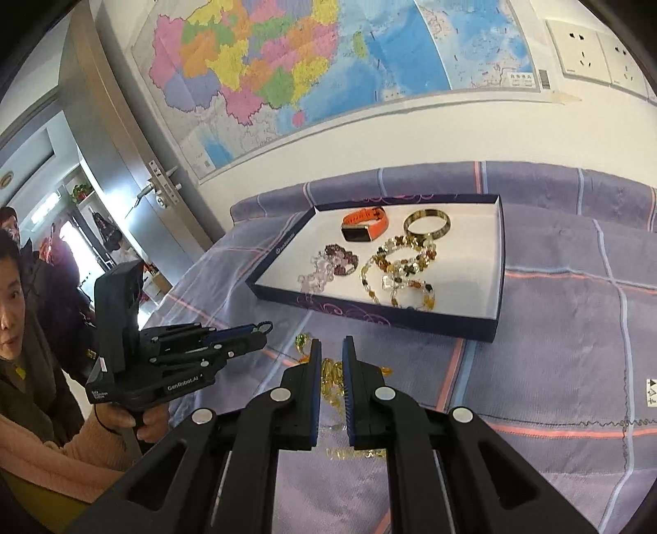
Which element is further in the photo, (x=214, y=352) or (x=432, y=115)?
(x=432, y=115)

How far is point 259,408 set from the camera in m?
0.07

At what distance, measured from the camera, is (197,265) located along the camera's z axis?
0.52 metres

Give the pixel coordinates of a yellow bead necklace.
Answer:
[333, 374]

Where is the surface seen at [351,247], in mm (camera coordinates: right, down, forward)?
(28, -49, 333)

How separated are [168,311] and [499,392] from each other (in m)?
0.54

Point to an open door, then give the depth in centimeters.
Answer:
[136, 164], 55.6 centimeters

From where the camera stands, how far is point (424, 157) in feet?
1.13

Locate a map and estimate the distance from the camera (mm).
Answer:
(308,70), 307 mm

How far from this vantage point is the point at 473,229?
0.858ft

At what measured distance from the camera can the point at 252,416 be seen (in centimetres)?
6.6

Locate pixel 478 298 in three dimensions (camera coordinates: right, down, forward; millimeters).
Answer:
(136, 13, 201)

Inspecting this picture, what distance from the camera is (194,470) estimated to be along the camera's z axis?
1.72 inches

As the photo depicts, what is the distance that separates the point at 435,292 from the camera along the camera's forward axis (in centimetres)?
22.8

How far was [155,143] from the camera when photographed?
0.62m

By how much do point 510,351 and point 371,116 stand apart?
1.232 ft

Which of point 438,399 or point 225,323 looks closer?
point 438,399

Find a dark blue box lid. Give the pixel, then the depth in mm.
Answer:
(370, 318), 231 mm

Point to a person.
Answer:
(17, 296)

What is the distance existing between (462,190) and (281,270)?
297 mm

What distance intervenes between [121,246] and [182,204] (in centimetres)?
311.8

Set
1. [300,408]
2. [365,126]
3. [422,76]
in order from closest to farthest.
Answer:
[300,408] → [422,76] → [365,126]
